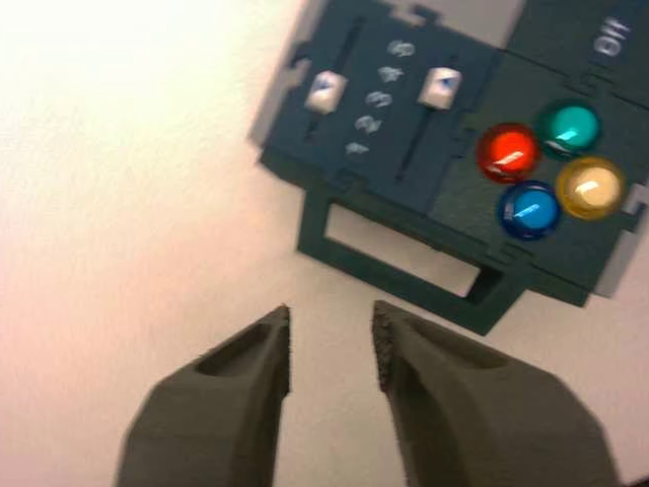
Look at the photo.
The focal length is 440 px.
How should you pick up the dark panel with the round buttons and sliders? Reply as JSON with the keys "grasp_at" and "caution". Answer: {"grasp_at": "the bar of the handle on its edge", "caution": "grip firmly and avoid pressing the buttons or moving the sliders"}
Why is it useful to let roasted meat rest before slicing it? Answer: Resting helps the meat keep more of its juices when it is cut.
Is pixel 492,232 nearer the camera than pixel 271,183 is? True or false? Answer: true
farther from camera: pixel 536,112 than pixel 106,168? True or false? Answer: false
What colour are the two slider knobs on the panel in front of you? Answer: White
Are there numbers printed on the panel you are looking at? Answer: Yes, there are numbers printed between the two sliders.
Pixel 304,339 nearer to the lens than the handle @ 401,279? True or false? Answer: false
